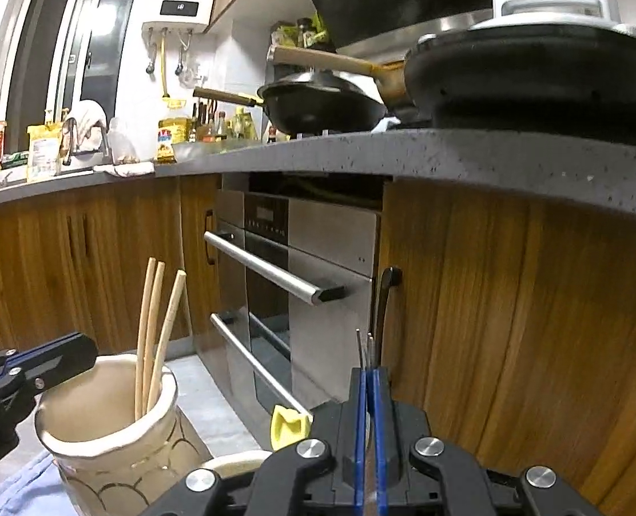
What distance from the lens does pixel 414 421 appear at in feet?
0.29

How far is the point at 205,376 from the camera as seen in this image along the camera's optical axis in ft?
4.14

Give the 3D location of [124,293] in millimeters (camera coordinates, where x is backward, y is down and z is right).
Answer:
(-1186, 113, -735)

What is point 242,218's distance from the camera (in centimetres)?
71.5

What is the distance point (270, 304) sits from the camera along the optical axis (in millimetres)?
648

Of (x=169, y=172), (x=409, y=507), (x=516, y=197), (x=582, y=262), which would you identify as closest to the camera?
(x=409, y=507)

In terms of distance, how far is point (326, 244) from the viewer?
468 mm

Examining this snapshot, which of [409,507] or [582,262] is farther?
[582,262]

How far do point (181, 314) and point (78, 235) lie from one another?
1.727ft

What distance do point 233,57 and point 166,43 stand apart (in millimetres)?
403

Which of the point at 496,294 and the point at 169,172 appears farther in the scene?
the point at 169,172

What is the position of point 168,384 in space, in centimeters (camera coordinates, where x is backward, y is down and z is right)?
(-15.5, 6.0, -7.6)

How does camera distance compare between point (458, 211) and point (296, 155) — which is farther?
point (296, 155)

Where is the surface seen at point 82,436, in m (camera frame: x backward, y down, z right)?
(-0.144, 0.092, -0.135)

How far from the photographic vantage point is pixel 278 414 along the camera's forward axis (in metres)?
0.15

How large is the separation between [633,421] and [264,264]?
1.647ft

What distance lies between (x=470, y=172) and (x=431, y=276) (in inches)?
4.57

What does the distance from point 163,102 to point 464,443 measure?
5.898 feet

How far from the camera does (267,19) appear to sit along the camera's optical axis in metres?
1.39

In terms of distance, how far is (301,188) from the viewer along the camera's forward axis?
575 millimetres

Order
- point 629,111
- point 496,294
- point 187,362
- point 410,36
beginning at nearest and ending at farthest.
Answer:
1. point 629,111
2. point 496,294
3. point 410,36
4. point 187,362

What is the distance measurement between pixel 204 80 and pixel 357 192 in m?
1.58

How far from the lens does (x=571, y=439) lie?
204 millimetres
